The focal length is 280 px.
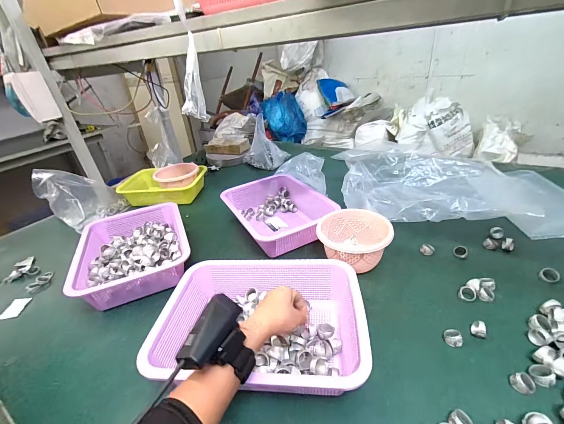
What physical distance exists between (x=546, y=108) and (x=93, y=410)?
2125 mm

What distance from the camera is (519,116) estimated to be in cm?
153.4

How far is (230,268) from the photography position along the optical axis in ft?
1.80

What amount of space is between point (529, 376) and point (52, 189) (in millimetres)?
1144

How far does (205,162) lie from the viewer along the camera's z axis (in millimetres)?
1232

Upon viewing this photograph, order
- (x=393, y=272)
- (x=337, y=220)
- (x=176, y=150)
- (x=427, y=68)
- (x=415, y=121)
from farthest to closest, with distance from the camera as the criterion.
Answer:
(x=427, y=68), (x=415, y=121), (x=176, y=150), (x=337, y=220), (x=393, y=272)

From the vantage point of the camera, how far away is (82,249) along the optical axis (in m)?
0.60

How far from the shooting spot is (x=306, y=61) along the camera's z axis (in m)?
1.75

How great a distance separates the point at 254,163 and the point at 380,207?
573mm

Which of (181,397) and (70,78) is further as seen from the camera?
(70,78)

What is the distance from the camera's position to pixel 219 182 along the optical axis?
3.496 ft

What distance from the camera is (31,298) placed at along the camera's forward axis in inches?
23.53

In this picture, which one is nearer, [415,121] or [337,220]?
[337,220]

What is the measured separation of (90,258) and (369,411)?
591 mm

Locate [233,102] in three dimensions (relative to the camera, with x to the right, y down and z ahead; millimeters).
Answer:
(-377, -845, 2169)

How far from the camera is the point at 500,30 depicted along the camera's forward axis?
4.591ft

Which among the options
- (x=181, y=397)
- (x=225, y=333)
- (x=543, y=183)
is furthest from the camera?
(x=543, y=183)

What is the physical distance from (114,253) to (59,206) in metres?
0.41

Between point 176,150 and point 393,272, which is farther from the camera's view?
point 176,150

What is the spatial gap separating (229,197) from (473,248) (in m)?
0.60

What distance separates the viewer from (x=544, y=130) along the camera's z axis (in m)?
1.51

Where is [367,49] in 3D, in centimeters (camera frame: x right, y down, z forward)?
(54.7, -103.5, 177.9)

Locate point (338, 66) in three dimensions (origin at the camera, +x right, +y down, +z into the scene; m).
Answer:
(0.389, -0.994, 1.913)
